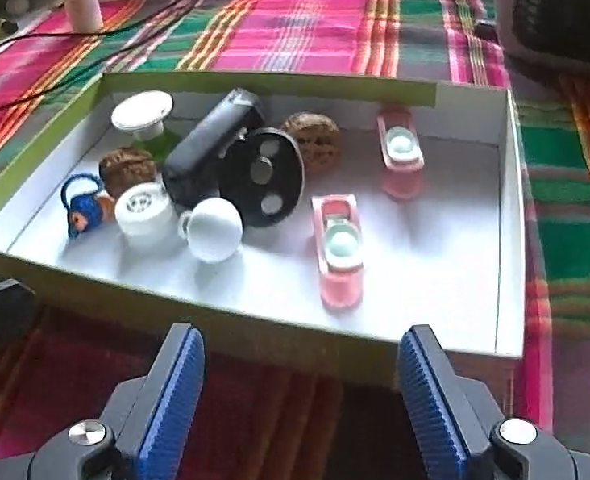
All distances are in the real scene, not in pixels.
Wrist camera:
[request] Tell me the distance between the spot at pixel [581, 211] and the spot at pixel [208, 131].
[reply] 7.3 inches
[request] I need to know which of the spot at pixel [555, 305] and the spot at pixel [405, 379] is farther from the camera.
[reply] the spot at pixel [555, 305]
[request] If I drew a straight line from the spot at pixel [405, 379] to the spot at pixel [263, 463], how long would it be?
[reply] 2.7 inches
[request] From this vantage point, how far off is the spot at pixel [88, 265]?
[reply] 8.7 inches
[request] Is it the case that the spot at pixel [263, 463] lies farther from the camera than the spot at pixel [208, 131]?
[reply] no
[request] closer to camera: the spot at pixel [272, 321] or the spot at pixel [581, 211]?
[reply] the spot at pixel [272, 321]
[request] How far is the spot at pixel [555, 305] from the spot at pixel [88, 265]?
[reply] 8.2 inches
